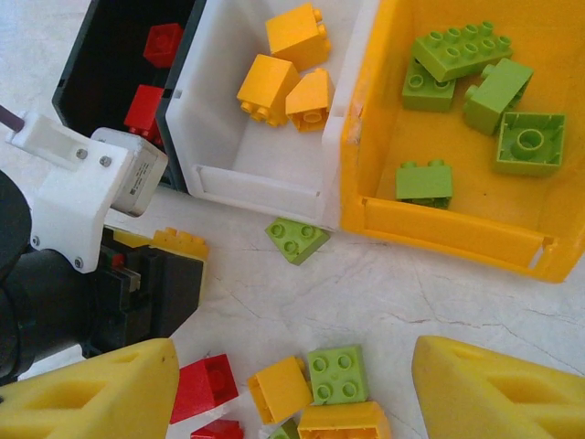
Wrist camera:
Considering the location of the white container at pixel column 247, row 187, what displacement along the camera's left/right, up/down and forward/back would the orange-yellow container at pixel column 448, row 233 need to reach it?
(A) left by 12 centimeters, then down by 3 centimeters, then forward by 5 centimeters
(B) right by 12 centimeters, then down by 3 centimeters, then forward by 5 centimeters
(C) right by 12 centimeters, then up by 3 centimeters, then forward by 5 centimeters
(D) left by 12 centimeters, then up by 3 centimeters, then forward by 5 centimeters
D
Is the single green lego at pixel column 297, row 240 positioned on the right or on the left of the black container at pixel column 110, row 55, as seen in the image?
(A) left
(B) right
B
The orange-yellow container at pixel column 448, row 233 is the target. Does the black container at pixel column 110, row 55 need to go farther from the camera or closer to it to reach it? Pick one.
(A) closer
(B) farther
A
